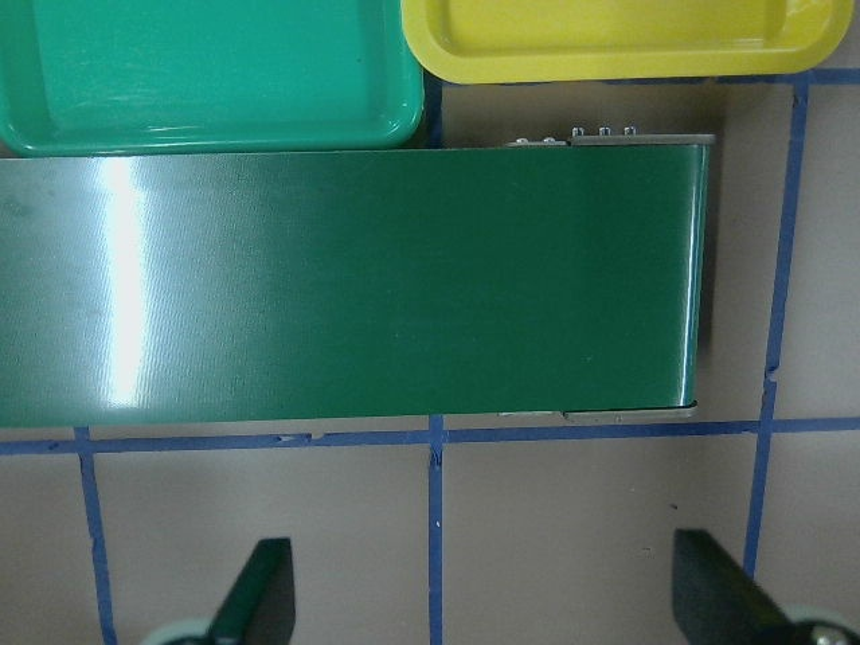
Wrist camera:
fingertip-to-glossy dark-green conveyor belt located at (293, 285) distance	220 millimeters
